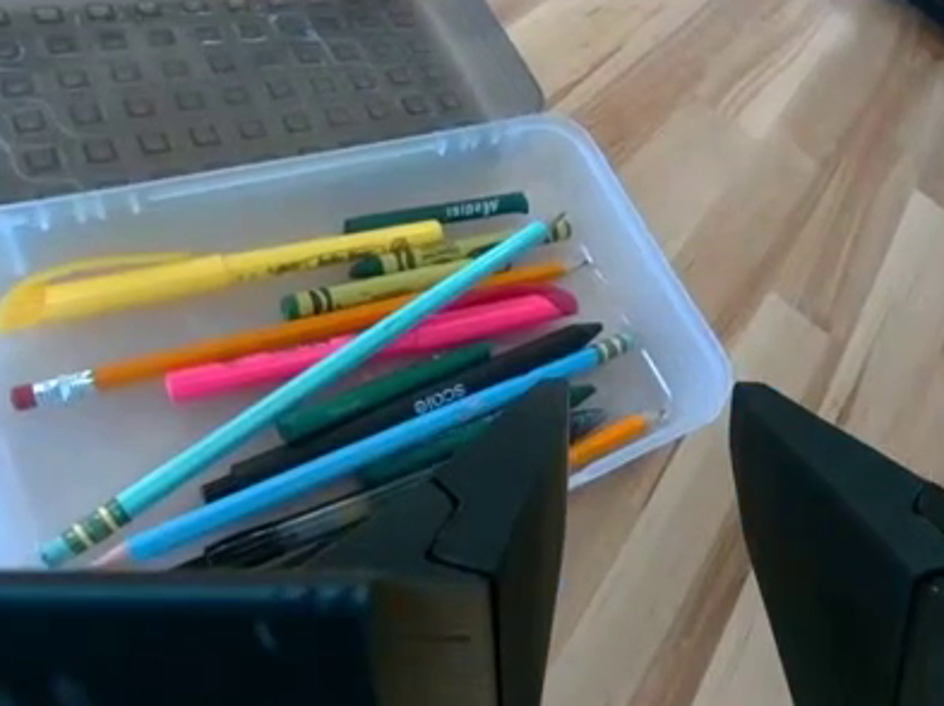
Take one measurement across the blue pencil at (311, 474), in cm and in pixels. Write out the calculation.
Real span ~ 18.2 cm
Endpoints: (105, 564), (628, 338)
Span in pixels = sqrt((628 - 105)**2 + (564 - 338)**2) = 570 px
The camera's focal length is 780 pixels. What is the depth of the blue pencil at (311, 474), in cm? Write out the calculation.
Depth = focal length * real span / span in pixels = 780 * 18.2 / 570 = 24.9 cm
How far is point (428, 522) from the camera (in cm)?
6.7
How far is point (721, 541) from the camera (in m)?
0.283
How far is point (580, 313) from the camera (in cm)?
31.1
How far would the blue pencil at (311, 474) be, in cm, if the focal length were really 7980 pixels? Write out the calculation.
Depth = focal length * real span / span in pixels = 7980 * 18.2 / 570 = 254.8 cm
